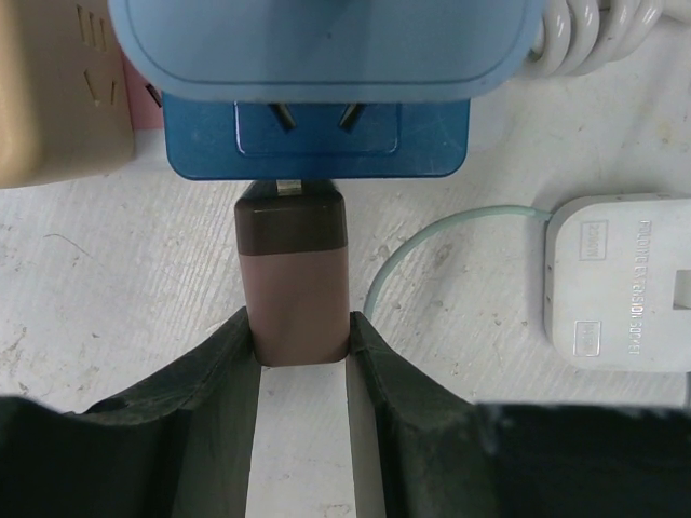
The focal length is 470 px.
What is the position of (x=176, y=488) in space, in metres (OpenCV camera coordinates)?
(-0.022, 0.030, 0.059)

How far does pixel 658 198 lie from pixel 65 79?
181 millimetres

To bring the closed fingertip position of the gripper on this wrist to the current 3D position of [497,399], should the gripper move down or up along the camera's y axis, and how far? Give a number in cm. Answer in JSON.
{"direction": "down", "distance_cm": 4.1}

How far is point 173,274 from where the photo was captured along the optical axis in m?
0.179

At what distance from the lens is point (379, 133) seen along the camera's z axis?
0.340ft

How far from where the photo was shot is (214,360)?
0.096m

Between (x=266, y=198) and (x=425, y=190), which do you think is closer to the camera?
(x=266, y=198)

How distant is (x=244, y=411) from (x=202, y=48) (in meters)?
0.079

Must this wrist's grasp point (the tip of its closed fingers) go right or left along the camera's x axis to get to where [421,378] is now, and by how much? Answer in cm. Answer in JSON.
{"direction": "right", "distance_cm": 2.8}

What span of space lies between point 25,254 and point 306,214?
5.01 inches

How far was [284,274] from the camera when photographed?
121mm

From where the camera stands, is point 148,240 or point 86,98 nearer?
point 86,98

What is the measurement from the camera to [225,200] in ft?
0.578

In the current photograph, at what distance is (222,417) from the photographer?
0.284ft

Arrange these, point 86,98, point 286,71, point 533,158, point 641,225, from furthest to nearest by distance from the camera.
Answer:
point 533,158 → point 641,225 → point 86,98 → point 286,71

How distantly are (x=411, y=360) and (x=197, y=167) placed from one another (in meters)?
0.127

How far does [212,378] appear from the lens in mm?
86

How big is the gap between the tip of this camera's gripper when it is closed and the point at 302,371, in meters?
0.051

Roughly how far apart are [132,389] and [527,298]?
0.159m

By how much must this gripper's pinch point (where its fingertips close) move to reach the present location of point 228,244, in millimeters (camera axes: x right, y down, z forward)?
(-32, -24, 31)

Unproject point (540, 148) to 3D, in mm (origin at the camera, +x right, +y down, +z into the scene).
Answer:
(74, -42, 183)

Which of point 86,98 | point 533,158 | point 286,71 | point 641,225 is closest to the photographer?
point 286,71

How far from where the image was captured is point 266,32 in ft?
0.226

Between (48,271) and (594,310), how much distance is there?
0.681 feet

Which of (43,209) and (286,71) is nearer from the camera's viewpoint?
(286,71)

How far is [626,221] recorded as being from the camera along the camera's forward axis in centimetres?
16.3

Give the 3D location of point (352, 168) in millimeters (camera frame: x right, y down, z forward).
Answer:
(1, -20, 105)
